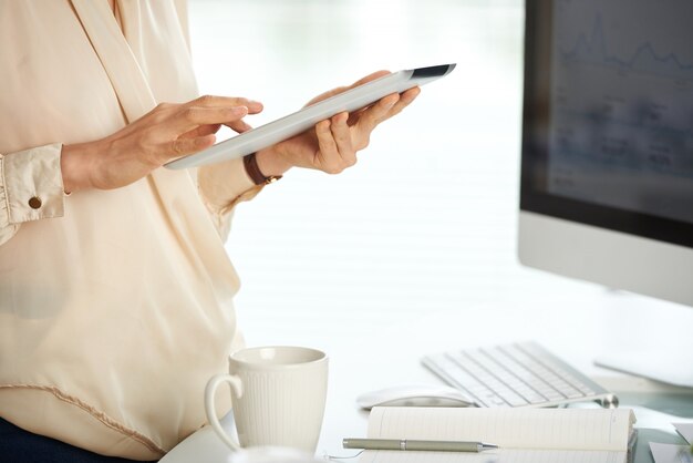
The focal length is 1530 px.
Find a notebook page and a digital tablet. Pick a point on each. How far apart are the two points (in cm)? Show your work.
Notebook page: pixel (509, 427), depth ~ 130.5 cm
Digital tablet: pixel (311, 115), depth ~ 131.8 cm
Difference in the image plane ~ 31.6 cm
Depth difference = 131.8 - 130.5 = 1.3 cm
Total distance = sqrt(difference in the image plane**2 + depth difference**2) = sqrt(31.6**2 + 1.3**2) = 31.6 cm
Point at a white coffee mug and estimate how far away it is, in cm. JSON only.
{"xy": [273, 397], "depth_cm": 122.9}
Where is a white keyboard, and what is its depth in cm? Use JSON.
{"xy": [515, 376], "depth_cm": 151.3}
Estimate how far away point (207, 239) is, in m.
1.492
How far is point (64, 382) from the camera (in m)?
1.390
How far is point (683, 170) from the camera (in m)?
1.524
